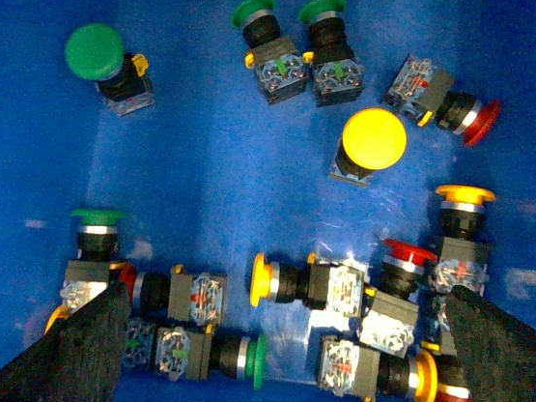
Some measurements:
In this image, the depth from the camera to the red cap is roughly 268 millimeters.
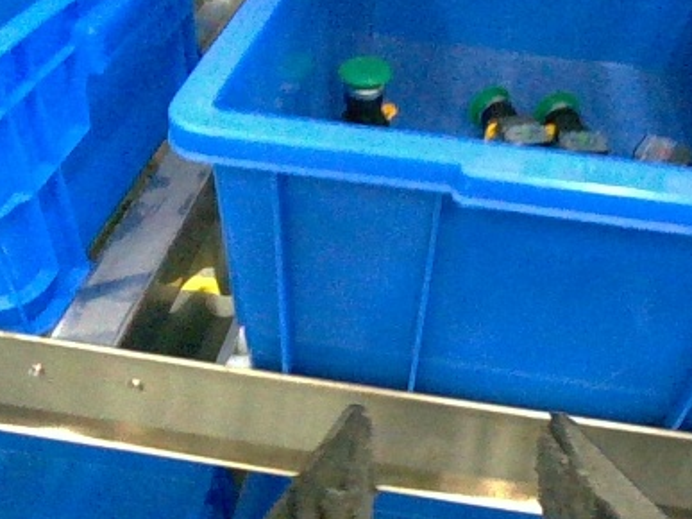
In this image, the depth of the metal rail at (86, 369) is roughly 356 millimeters.
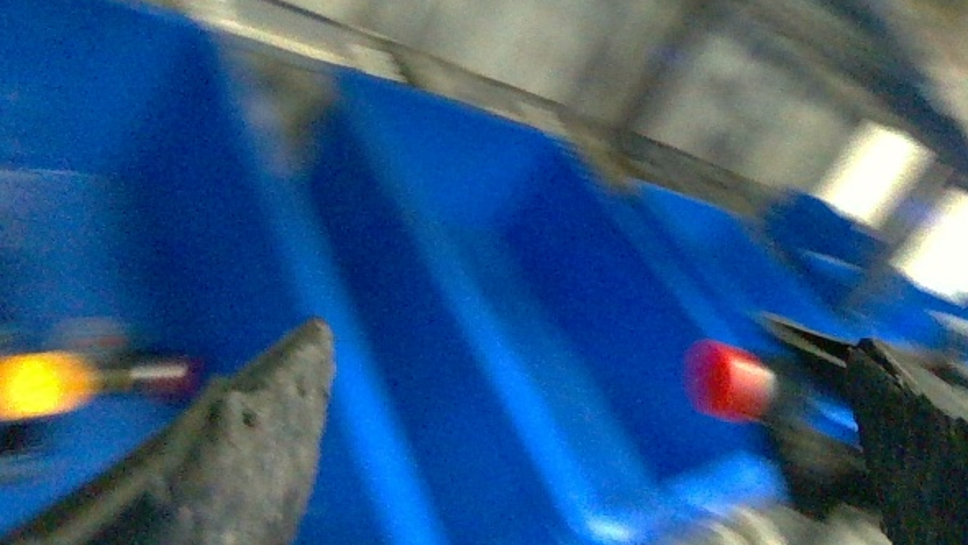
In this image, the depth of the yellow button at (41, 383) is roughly 348 millimeters.
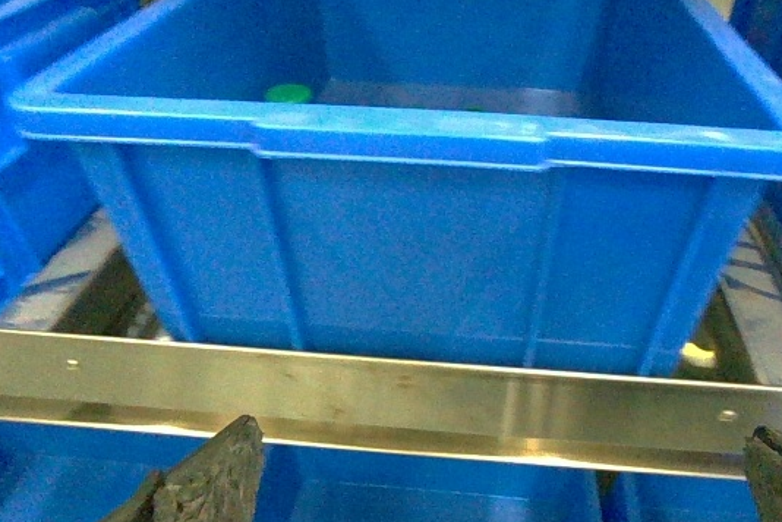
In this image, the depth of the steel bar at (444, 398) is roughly 310 millimeters.
